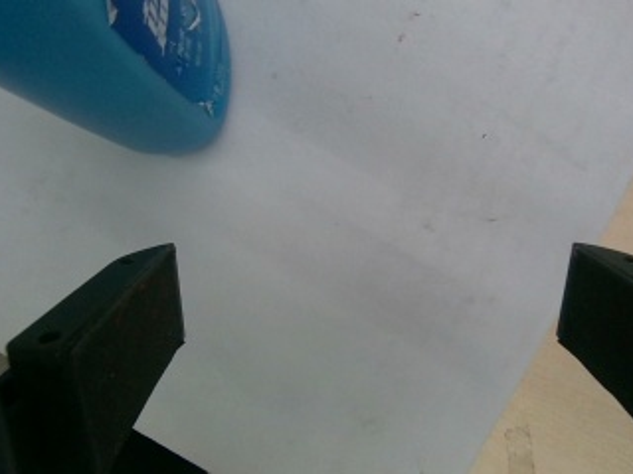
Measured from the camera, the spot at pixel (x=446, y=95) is 0.183 m away.
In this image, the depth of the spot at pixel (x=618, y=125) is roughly 0.178 m.
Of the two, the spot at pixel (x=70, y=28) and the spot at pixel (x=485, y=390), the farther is the spot at pixel (x=485, y=390).
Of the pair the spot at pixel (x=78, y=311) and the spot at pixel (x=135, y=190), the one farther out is the spot at pixel (x=135, y=190).
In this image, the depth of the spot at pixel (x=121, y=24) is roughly 0.105 m.
